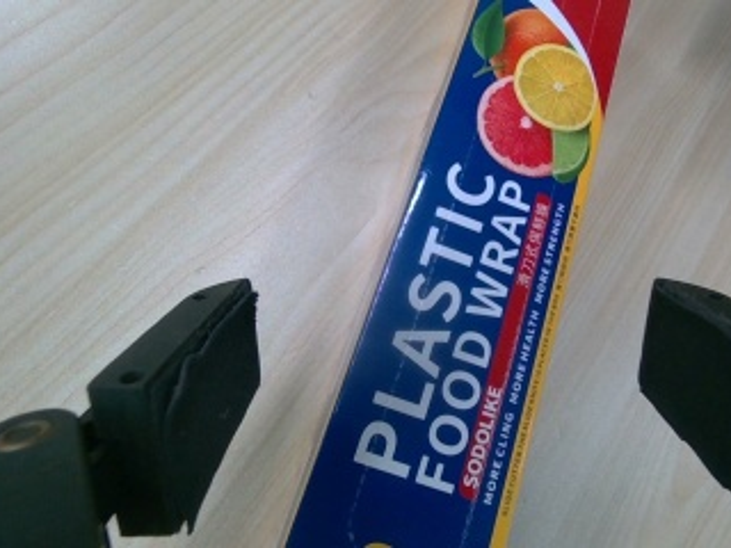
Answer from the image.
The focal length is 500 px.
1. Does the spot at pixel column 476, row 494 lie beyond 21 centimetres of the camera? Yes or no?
no
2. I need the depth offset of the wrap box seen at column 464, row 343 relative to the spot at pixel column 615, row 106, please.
-8.4 centimetres
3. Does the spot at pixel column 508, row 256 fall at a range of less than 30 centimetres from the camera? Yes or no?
yes
